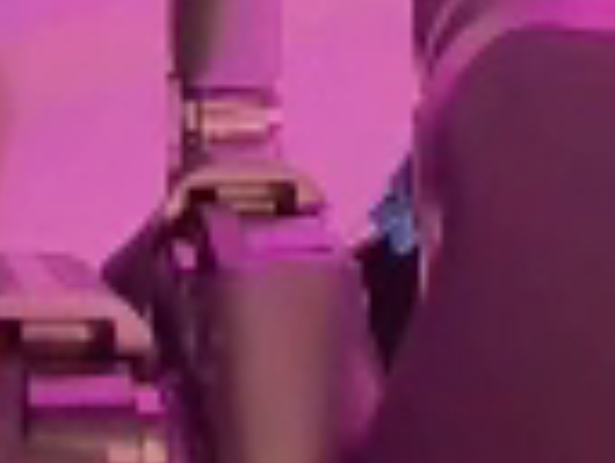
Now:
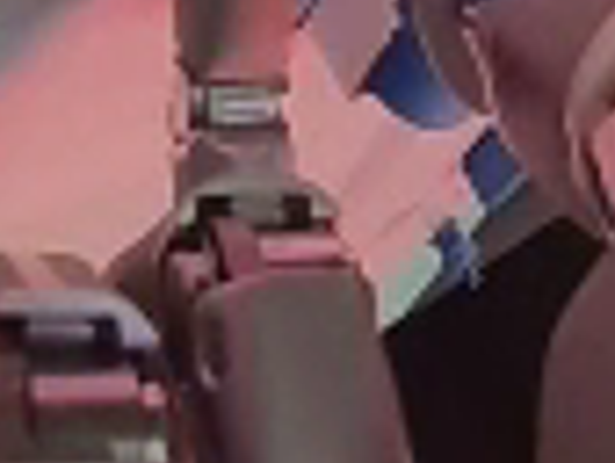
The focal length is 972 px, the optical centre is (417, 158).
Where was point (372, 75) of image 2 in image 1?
out of view
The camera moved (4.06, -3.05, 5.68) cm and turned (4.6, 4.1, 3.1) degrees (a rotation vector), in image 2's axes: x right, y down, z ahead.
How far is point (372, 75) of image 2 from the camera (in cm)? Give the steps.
Same point in image 1: out of view, so can't triangulate
Estimated depth ≈ 17.3 cm
